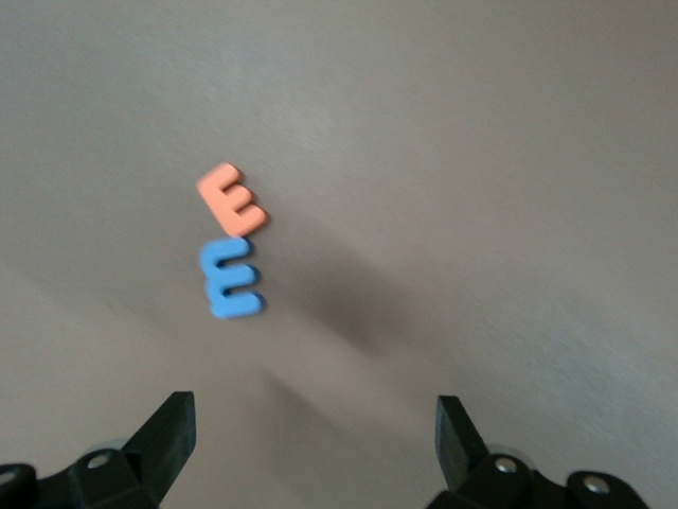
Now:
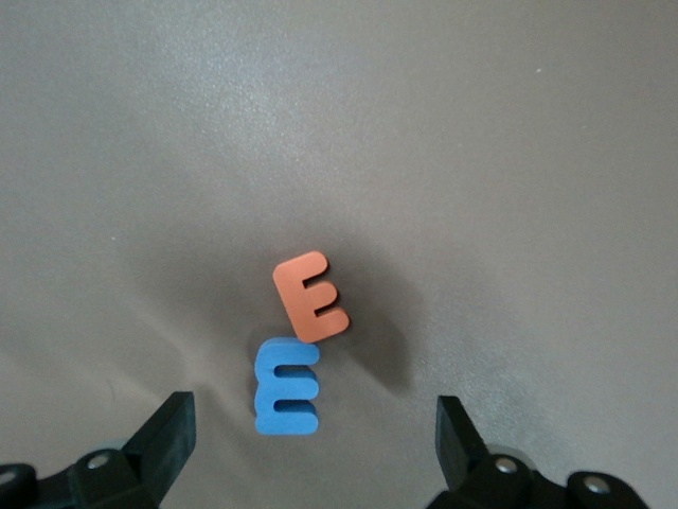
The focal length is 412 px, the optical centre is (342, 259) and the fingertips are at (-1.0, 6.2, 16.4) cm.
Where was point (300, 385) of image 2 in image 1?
[239, 274]
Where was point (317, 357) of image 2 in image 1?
[247, 249]
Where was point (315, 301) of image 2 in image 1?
[234, 203]
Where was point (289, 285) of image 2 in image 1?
[211, 193]
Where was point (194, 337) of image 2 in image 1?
[148, 250]
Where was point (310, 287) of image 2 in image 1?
[229, 193]
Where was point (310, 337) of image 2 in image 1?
[236, 232]
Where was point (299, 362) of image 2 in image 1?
[234, 254]
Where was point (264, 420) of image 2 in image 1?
[216, 305]
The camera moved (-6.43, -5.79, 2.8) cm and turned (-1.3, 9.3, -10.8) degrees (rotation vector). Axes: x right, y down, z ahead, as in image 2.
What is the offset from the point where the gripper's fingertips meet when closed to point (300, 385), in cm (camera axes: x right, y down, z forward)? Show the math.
Match in image 1: (239, 274)
Lens distortion: small
With the camera's turn undone = (239, 274) rotated by (1.3, -9.3, 10.8) degrees = (164, 238)
Shift in y = 238 - 385 = -147 px
Pixels from centre = 238 - 259 = -21 px
Depth = (focal length · move down - pixels from centre · move ahead) / shift = (412 · (-5.79) - (-21) · 2.8) / (-147) = (-2385.48 - (-58.8)) / (-147) = -2326.68 / (-147) = 15.8 cm
Right of the camera = (x - centre x) · depth / focal length = (300 - 342) · 15.8 / 412 = -1.6 cm
Down from the camera = (y - centre y) · depth / focal length = (385 - 259) · 15.8 / 412 = 4.8 cm
Offset = (right, down, depth) - fingertips = (-1.6, 4.8, 15.8) - (-1.0, 6.2, 16.4) = (-0.6, -1.4, -0.6) cm
Is that point where the fingertips would close? maybe
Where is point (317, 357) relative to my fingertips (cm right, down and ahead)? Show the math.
Match in image 1: (247, 249)
Lens distortion: small
With the camera's turn undone = (247, 249) rotated by (1.3, -9.3, 10.8) degrees = (178, 214)
Shift in y = 214 - 357 = -143 px
Pixels from centre = 214 - 259 = -45 px
Depth = (focal length · move down - pixels from centre · move ahead) / shift = (412 · (-5.79) - (-45) · 2.8) / (-143) = (-2385.48 - (-126)) / (-143) = -2259.48 / (-143) = 15.8 cm
Right of the camera = (x - centre x) · depth / focal length = (317 - 342) · 15.8 / 412 = -1.0 cm
Down from the camera = (y - centre y) · depth / focal length = (357 - 259) · 15.8 / 412 = 3.8 cm
Offset = (right, down, depth) - fingertips = (-1.0, 3.8, 15.8) - (-1.0, 6.2, 16.4) = (0.0, -2.4, -0.6) cm
Is that point where the fingertips would close? no
